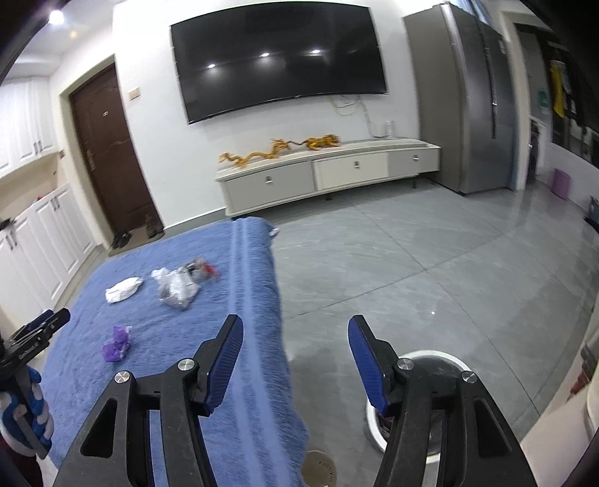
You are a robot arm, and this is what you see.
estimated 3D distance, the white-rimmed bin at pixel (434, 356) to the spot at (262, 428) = 39.2 cm.
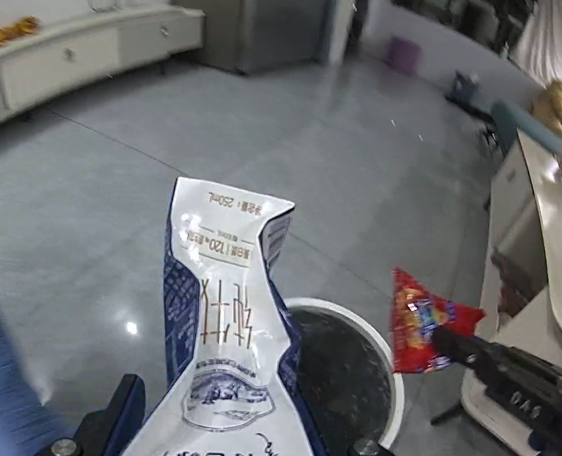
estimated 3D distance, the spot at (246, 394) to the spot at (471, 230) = 141.1 cm.
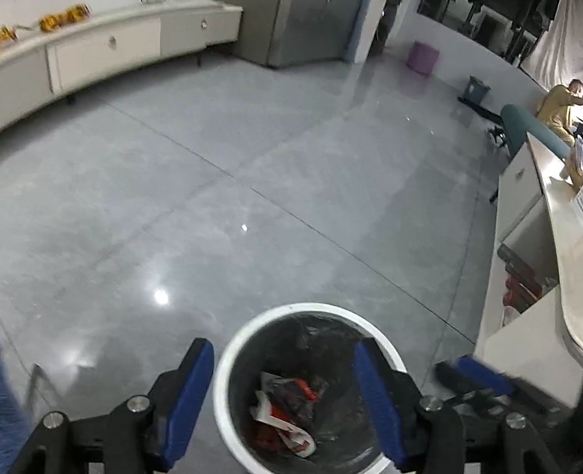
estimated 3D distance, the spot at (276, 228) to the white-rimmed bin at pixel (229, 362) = 54.9 cm.
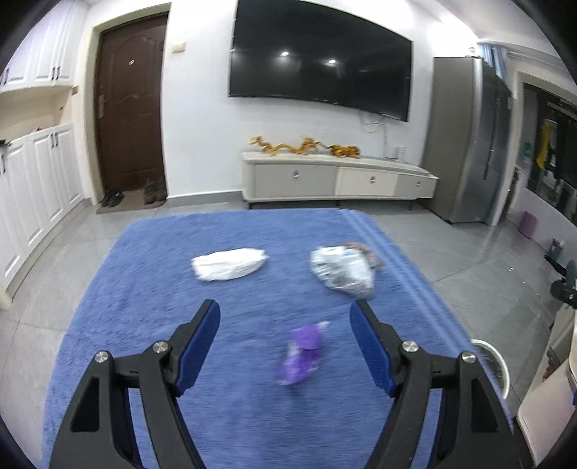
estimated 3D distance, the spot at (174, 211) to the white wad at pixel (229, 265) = 148.7 cm.
